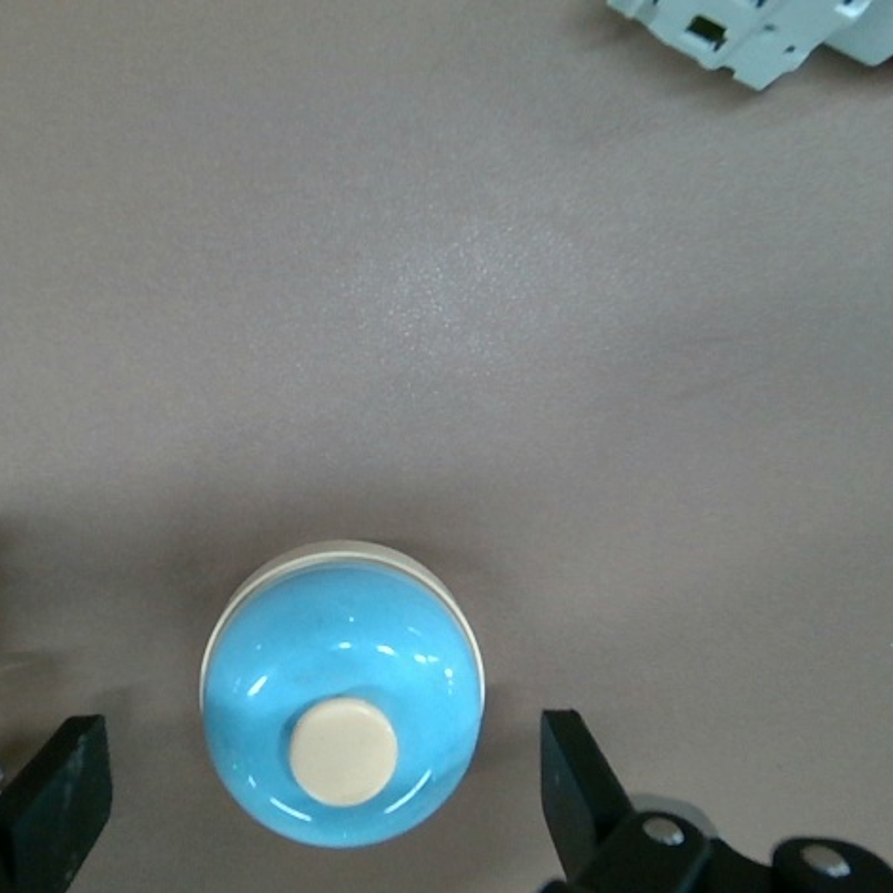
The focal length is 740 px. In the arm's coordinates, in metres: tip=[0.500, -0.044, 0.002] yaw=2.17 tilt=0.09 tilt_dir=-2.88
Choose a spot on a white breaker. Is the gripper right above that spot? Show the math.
White breaker: at (759, 38)
Where the gripper would land: (324, 726)
Offset right in the image ≈ 0.094 m
Offset up in the image ≈ 0.148 m
Image right, in the arm's axes = (cos(yaw), sin(yaw)) = (cos(2.17), sin(2.17)) = (-0.564, 0.826)
Image up, in the arm's axes = (-sin(yaw), cos(yaw)) = (-0.826, -0.564)
Move = offset right × image right + offset up × image up = 0.094 × (-0.564, 0.826) + 0.148 × (-0.826, -0.564) = (-0.175, -0.006) m
Goal = tip + move = (0.500, -0.044) + (-0.175, -0.006) = (0.325, -0.050) m
Distance to move = √((-0.175)² + (-0.006)²) = 0.175 m
Lined up (within 0.02 m)? 0.175 ≥ 0.02, so no
